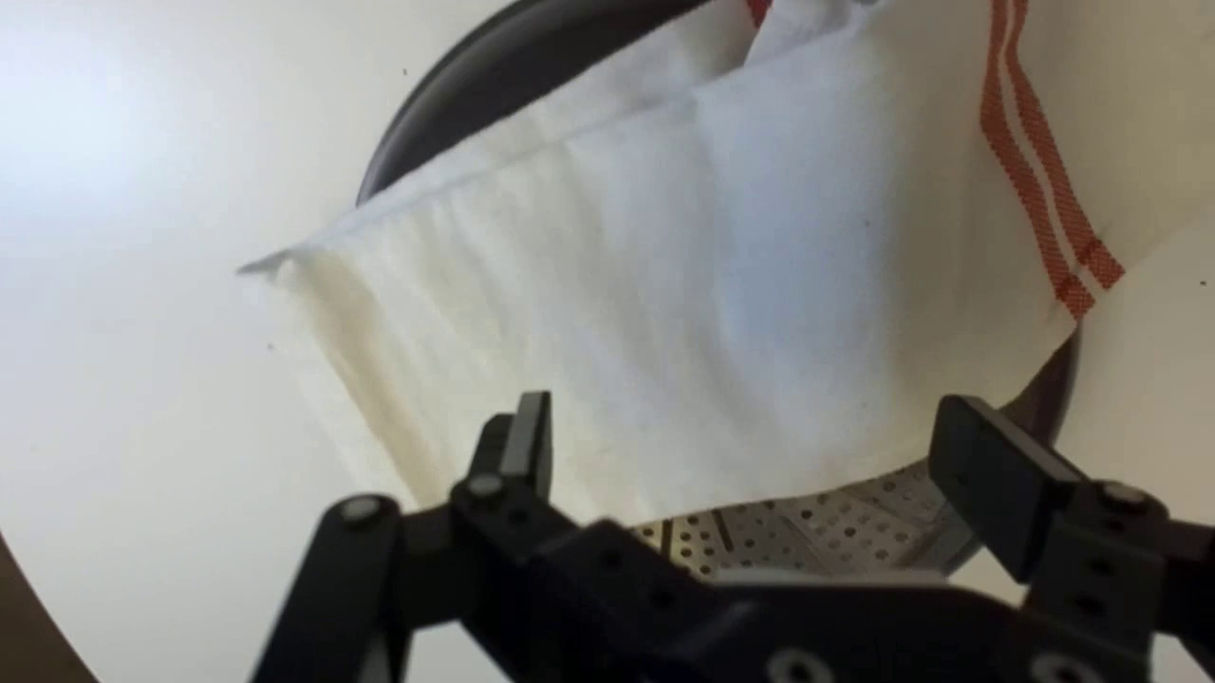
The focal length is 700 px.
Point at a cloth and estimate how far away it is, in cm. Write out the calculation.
Pixel: (799, 252)
Edge pixels: (709, 83), (882, 473)
Apparent span = √((882 - 709)² + (473 - 83)²) = 427 px
True span ≈ 13.2 cm
Depth = focal length × true span / apparent span = 700 × 13.2 / 427 = 21.6 cm
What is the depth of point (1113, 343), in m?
0.302
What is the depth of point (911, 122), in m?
0.182
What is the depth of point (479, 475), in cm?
11.8
